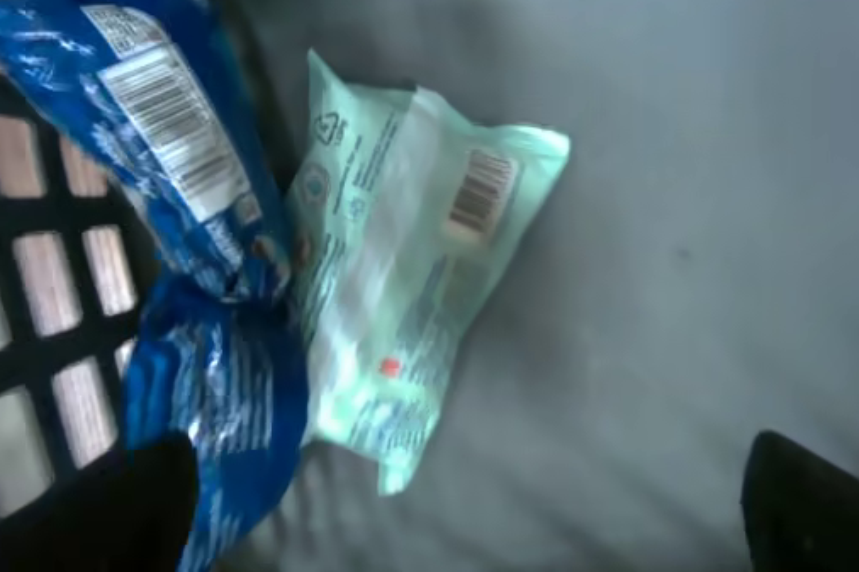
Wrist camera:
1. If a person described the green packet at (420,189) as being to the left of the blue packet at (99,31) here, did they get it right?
no
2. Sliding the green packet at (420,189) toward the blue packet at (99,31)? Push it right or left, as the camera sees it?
left
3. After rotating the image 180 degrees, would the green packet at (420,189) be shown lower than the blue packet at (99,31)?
no
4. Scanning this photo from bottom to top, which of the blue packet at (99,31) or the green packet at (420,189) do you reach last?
the blue packet
